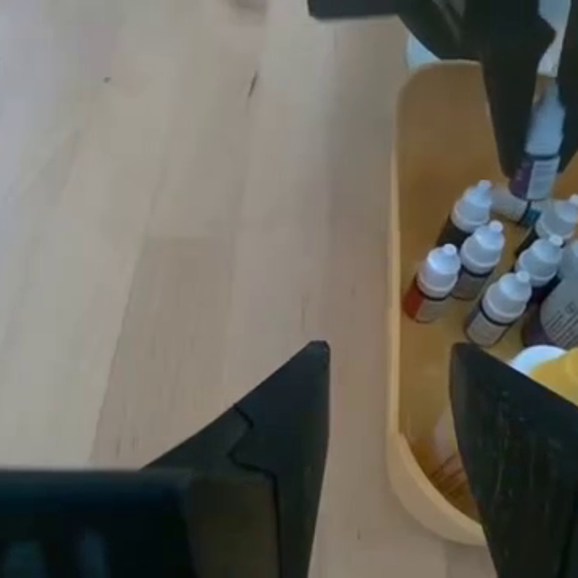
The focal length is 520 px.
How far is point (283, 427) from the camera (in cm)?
6.9
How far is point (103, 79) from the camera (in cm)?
31.7
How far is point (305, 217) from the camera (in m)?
0.279
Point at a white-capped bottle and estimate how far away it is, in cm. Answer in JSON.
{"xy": [496, 312], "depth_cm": 22.6}
